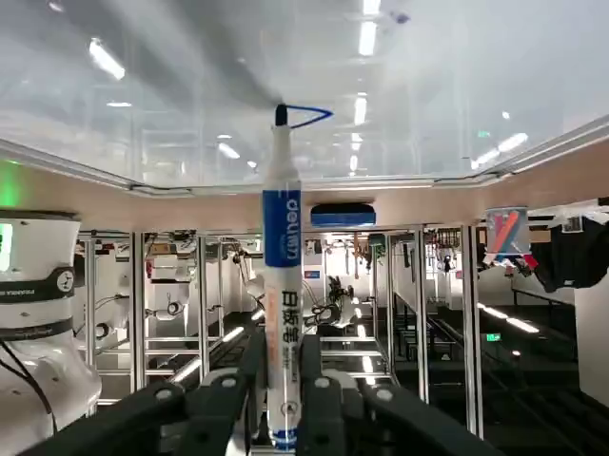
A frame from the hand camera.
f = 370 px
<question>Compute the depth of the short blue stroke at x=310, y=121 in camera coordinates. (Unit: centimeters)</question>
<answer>15.7 cm.</answer>
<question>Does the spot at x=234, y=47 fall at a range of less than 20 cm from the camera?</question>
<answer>Yes.</answer>
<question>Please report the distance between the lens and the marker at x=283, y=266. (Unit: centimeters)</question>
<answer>12.6 cm.</answer>
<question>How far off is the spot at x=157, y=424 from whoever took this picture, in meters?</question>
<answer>0.097 m.</answer>
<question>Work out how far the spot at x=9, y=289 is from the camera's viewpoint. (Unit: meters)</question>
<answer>0.597 m.</answer>
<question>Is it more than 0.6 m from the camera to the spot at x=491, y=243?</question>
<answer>Yes.</answer>
